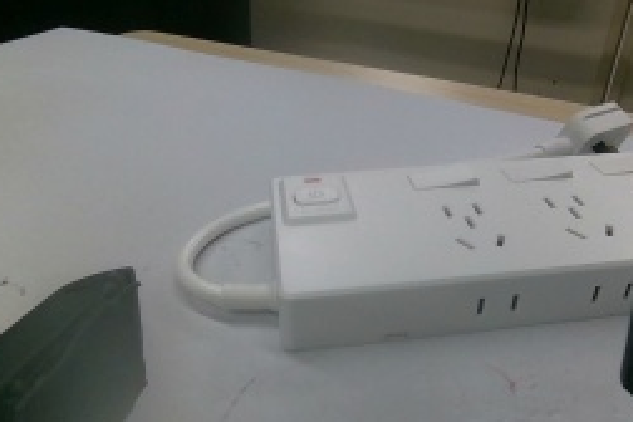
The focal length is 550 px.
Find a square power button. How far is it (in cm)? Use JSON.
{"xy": [312, 197], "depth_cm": 22.8}
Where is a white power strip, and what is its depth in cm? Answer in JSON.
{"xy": [488, 244], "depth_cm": 20.2}
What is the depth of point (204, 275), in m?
0.229
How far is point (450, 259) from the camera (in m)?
0.195
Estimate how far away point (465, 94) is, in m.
0.460
